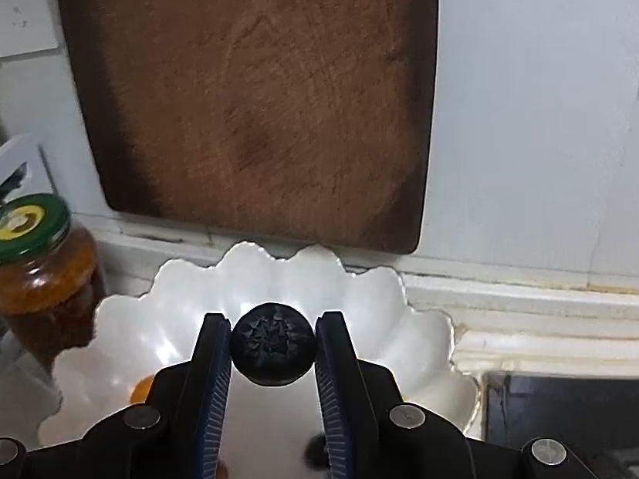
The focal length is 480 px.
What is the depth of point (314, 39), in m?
0.270
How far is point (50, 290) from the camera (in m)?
0.315
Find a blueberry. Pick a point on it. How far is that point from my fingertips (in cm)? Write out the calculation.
Where the fingertips would meet: at (275, 329), depth ≈ 12.9 cm
Blueberry: at (272, 337), depth ≈ 11.6 cm
Ahead = object depth - fingertip depth = 11.6 - 12.9 = -1.3 cm
Right of the fingertips ≈ -0.1 cm
Down from the fingertips ≈ -0.1 cm
Distance = √(ahead² + right² + down²) = √((-1.3)² + (-0.1)² + (-0.1)²) = 1.3 cm
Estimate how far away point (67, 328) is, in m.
0.331
